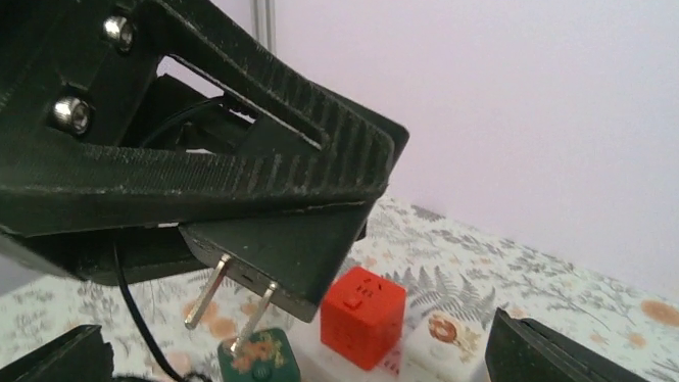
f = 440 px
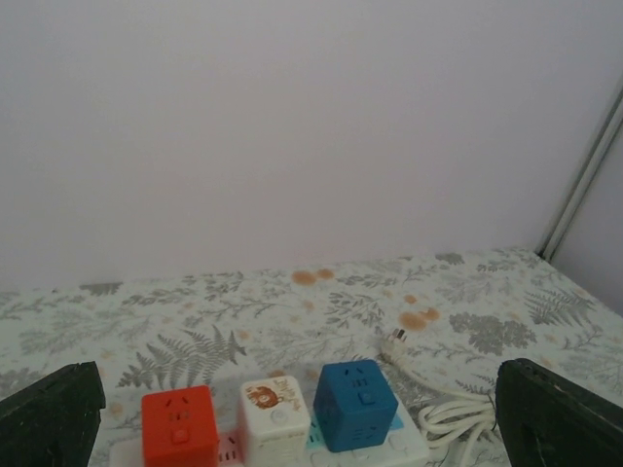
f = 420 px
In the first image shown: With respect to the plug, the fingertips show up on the left side of the frame.
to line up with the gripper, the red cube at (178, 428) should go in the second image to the right.
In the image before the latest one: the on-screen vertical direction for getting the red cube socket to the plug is down
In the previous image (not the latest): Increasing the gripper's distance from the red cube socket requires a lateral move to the left.
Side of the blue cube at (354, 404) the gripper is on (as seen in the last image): left
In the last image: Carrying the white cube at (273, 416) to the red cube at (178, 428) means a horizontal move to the left in the frame.
